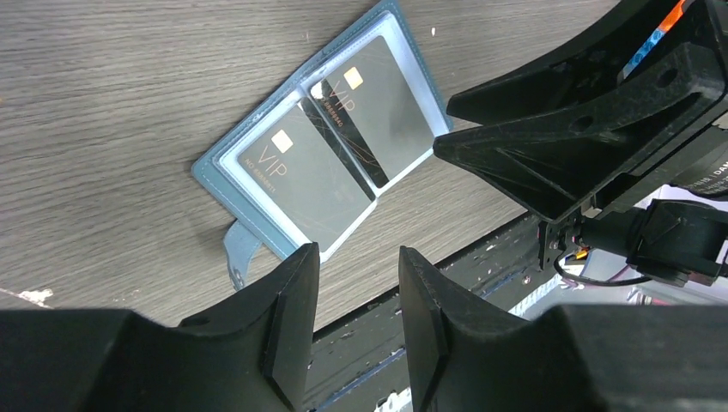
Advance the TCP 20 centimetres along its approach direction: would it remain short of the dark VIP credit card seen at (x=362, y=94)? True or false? false
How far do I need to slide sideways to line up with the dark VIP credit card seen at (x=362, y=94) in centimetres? 0.3 centimetres to the right
